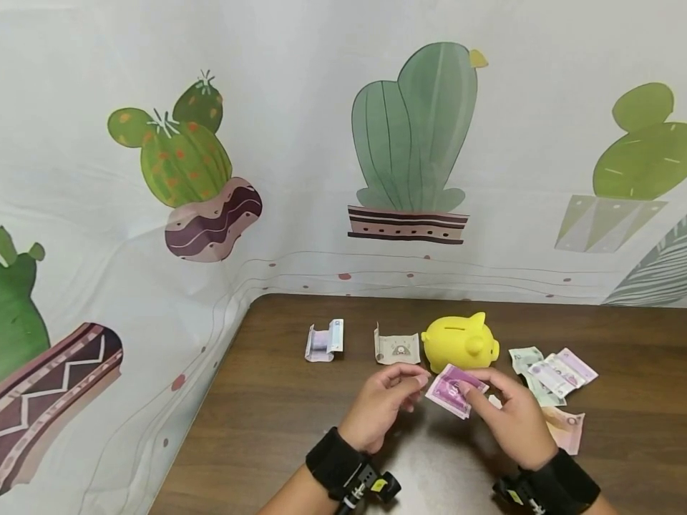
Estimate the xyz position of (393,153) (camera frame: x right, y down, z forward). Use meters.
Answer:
(0.068, -0.155, 0.452)

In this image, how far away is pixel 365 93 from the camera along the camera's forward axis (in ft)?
1.324

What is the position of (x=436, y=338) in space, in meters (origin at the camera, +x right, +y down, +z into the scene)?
(0.148, 0.143, 0.532)

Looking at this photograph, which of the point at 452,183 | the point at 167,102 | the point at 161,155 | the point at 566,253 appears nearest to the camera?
the point at 167,102

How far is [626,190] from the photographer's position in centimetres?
42.9

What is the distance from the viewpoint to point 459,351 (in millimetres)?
507

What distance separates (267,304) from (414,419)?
1.322ft

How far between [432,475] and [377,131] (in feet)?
1.700

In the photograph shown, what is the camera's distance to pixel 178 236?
0.495 m

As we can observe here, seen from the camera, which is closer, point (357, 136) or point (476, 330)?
point (357, 136)

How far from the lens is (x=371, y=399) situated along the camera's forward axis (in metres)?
0.418

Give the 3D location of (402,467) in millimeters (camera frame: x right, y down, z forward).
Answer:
(83, 327, 473)

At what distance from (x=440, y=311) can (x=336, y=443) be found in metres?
0.365

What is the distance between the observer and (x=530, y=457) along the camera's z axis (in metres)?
0.352

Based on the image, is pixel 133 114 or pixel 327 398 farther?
pixel 327 398

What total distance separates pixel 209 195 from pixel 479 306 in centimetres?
53.6

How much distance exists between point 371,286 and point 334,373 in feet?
0.631

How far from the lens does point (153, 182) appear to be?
1.443ft

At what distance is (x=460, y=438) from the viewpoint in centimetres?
48.8

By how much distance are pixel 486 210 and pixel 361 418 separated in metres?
0.361

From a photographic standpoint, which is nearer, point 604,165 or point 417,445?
point 604,165

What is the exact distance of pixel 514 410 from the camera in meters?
0.373

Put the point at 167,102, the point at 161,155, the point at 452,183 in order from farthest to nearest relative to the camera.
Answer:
the point at 452,183
the point at 161,155
the point at 167,102
